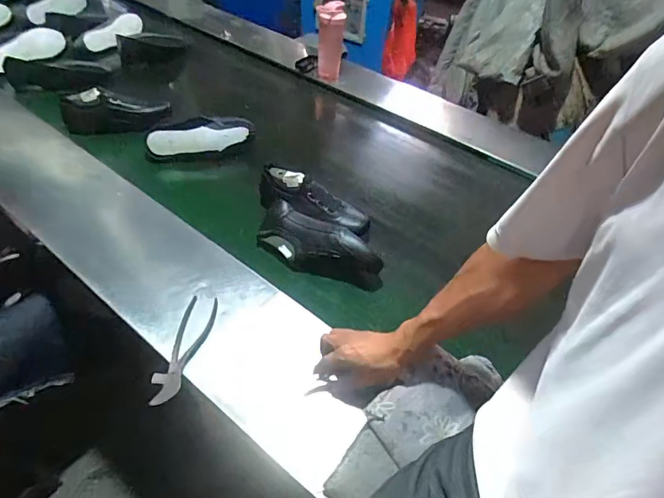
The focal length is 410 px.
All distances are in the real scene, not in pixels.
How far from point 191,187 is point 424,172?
702 millimetres

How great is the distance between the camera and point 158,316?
28.89 inches

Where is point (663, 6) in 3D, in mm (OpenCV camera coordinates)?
(982, -719, 1200)

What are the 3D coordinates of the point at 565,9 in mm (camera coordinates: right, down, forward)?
(775, -792, 1350)

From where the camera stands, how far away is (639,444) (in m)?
0.23

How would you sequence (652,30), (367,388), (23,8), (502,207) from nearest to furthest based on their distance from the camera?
(367,388)
(502,207)
(652,30)
(23,8)

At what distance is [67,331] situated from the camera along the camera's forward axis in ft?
3.32

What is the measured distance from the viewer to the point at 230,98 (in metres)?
1.48

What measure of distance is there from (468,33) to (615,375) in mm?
1820

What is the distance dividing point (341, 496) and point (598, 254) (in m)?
0.45

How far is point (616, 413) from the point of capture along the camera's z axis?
0.24 meters

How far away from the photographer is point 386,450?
1.921 ft

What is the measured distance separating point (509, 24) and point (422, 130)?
597 millimetres

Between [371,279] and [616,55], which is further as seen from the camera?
[616,55]

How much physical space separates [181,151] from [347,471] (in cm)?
89.0

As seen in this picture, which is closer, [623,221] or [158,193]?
[623,221]

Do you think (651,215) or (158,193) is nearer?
(651,215)

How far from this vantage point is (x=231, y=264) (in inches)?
33.36

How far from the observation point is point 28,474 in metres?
1.13

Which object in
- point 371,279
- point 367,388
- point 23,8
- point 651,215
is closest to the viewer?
point 651,215

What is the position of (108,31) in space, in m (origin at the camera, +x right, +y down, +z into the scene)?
(-0.814, -0.794, 1.529)

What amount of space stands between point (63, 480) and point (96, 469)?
79 millimetres

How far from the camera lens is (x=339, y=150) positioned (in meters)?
1.30
